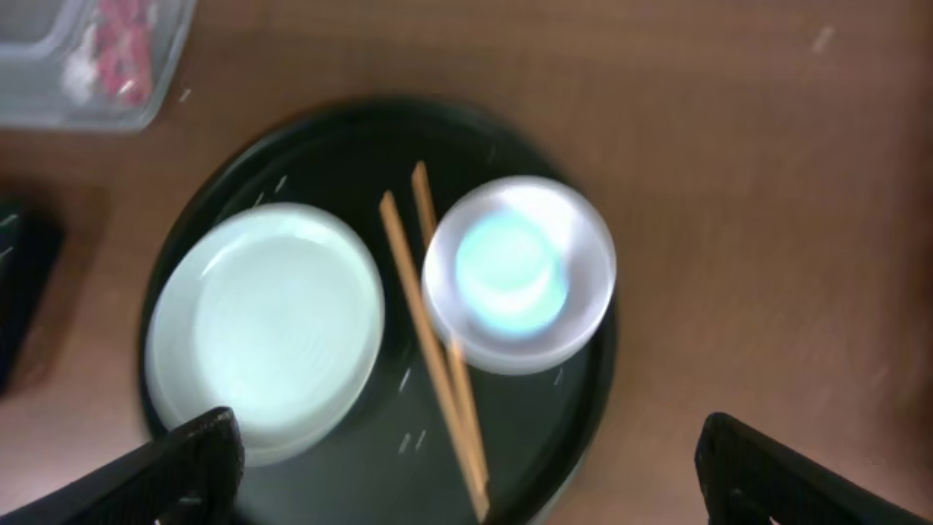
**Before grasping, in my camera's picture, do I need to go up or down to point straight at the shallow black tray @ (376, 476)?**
down

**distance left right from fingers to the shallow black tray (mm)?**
61 millimeters to the left

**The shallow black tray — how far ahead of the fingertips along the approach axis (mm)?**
about 164 millimeters

